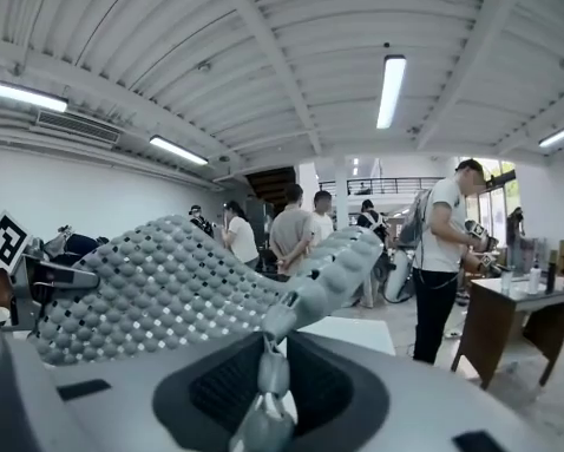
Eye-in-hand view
Question: How much depth separates pixel column 207, row 105 from pixel column 165, row 196 (m)?
Answer: ~1.52 m

Question: How far from pixel column 306, row 150 is pixel column 380, row 137 (m)?
Answer: ~1.38 m

Question: How far back from the lens is pixel column 362, row 305 (m)?
Answer: ~2.44 m

Question: Now determine: pixel column 158, row 158 or pixel column 371, row 302, which is farther from the camera?
Answer: Pixel column 158, row 158

Question: How far into the scene is pixel column 380, row 137, counting from the camera (m)?
Answer: ~2.83 m

Question: What's the depth of pixel column 306, row 150 in this frame (m)?
Answer: ~3.32 m

